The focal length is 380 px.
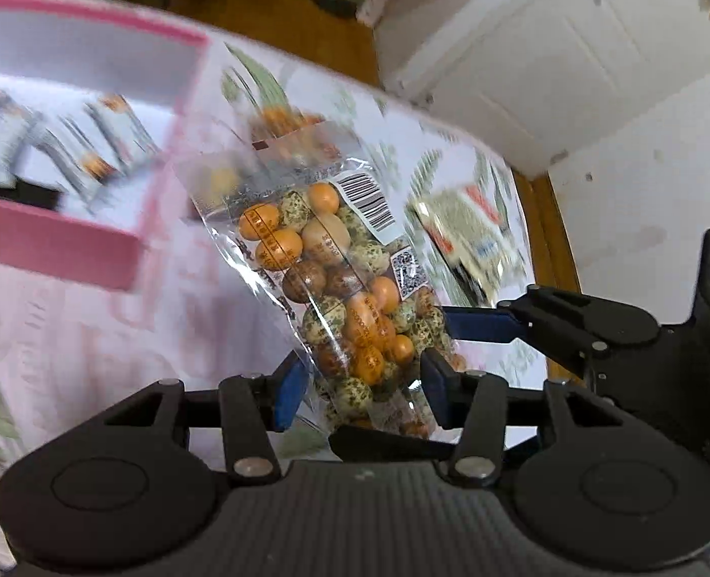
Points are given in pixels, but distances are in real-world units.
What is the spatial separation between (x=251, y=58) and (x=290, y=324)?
43.9cm

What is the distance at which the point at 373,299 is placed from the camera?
14.4 cm

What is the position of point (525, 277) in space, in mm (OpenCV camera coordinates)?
(276, -16, 573)

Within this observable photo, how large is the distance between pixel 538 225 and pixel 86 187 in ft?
6.08

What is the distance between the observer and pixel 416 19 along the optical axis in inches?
46.85

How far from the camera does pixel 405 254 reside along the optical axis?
15.6cm

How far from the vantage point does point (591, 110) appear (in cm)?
130.4

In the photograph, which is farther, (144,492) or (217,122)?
(217,122)

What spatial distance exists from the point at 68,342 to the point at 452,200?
46.5 cm

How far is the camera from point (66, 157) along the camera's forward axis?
255 mm

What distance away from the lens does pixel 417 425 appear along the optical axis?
0.475 feet

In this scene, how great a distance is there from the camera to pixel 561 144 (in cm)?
153.5

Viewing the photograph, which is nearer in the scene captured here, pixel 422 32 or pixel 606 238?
pixel 422 32

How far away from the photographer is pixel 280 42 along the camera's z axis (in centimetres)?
111.3

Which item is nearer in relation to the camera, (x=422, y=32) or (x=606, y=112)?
(x=422, y=32)

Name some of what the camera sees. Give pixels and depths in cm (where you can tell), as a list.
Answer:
- clear candy bag [337,261]
- table [79,342]: 22.8 cm
- pink box [43,246]: 18.2 cm

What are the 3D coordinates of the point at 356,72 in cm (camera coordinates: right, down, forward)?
(0.4, -83.0, 129.1)

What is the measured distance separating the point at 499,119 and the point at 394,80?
508mm
